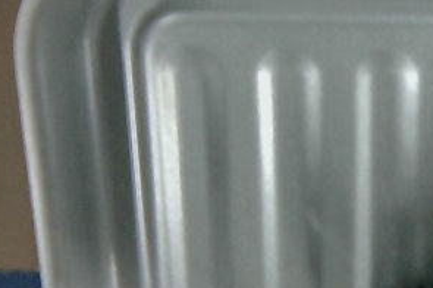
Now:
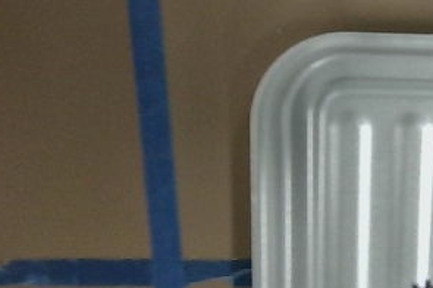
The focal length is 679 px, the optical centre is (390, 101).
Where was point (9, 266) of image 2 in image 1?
out of view
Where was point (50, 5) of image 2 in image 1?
out of view
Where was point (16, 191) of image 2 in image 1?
out of view
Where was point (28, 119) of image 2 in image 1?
out of view
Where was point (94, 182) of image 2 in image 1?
out of view
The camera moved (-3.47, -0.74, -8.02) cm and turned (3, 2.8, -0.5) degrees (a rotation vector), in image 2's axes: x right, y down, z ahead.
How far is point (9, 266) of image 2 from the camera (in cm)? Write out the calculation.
In image 1: out of view, so can't triangulate
Estimated depth ≈ 22.4 cm
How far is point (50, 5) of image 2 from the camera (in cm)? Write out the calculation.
In image 1: out of view, so can't triangulate
Estimated depth ≈ 20.6 cm
